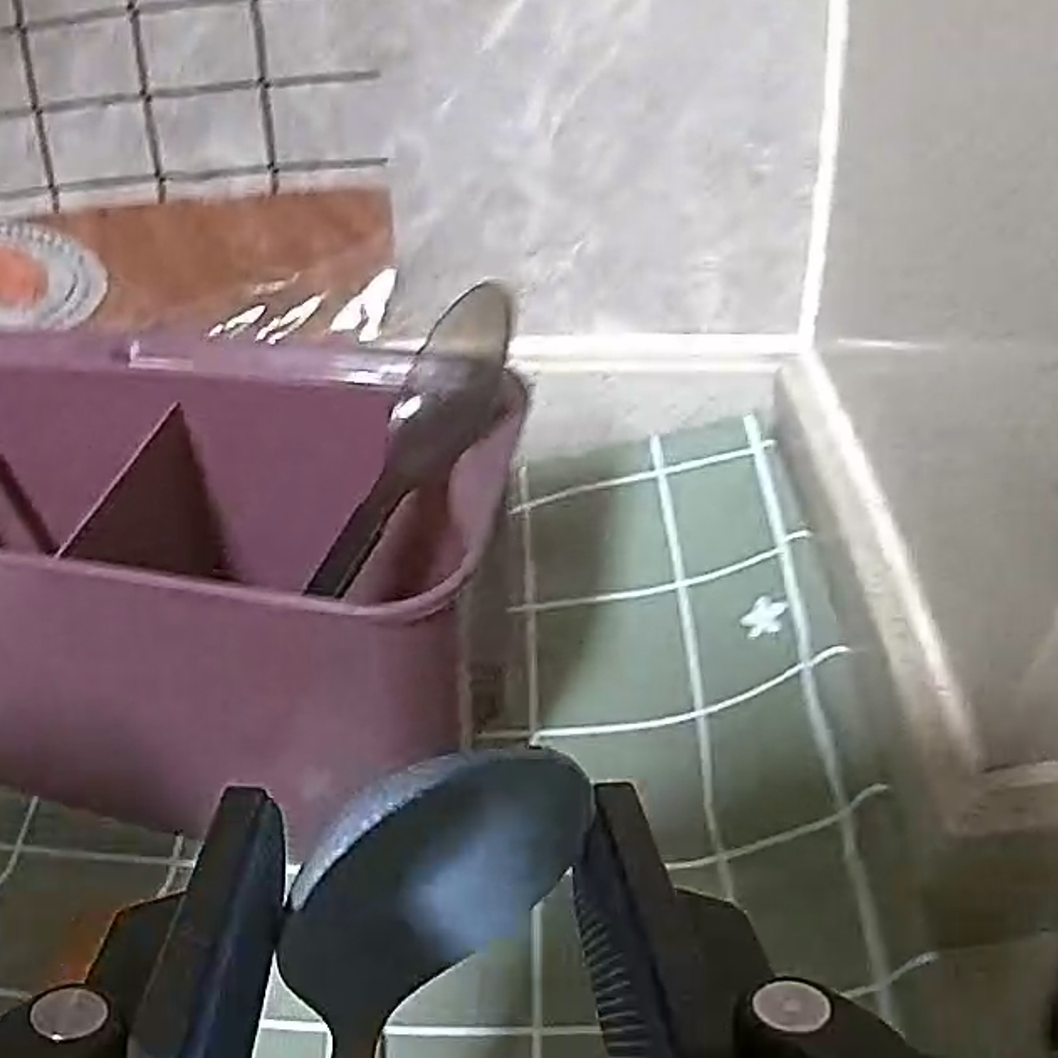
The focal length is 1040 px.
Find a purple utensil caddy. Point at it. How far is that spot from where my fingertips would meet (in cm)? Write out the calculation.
Where the fingertips would meet: at (438, 831), depth ≈ 12.9 cm
Purple utensil caddy: at (150, 667), depth ≈ 22.7 cm
Forward = object depth - fingertip depth = 22.7 - 12.9 = 9.8 cm
Right of the fingertips ≈ -6.4 cm
Down from the fingertips ≈ -0.9 cm
Straight-line distance = √(forward² + right² + down²) = √(9.8² + (-6.4)² + (-0.9)²) = 11.7 cm
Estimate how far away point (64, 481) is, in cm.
30.0
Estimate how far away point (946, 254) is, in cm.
23.3
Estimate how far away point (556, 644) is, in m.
0.323
